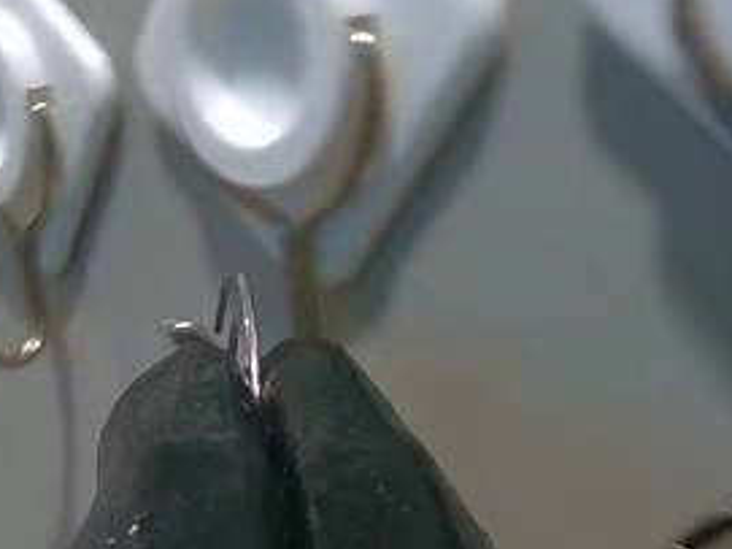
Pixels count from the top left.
How far is point [63, 423] from point [217, 409]?
A. 358mm
B. 104mm
C. 193mm
D. 665mm
=> B
Which of these two is further from the camera: point [187, 187], point [63, 423]?
A. point [187, 187]
B. point [63, 423]
=> B
How far away does point [114, 212] sit from the point where this was shot?
A. 313mm
B. 151mm
=> B
Between point [703, 74] and point [47, 396], how far is it?
A. 499mm
B. 313mm
C. 196mm
D. 123mm
=> D
Judging by depth only, is point [47, 396] nearer to the viewer than point [695, 382]?
A. Yes
B. No
=> B
So how far away from us is point [217, 409] in this picture?
A. 161mm
B. 79mm
=> B
Judging from the image, how far is point [695, 382] from point [187, 187]?
A. 68mm
B. 126mm
=> A
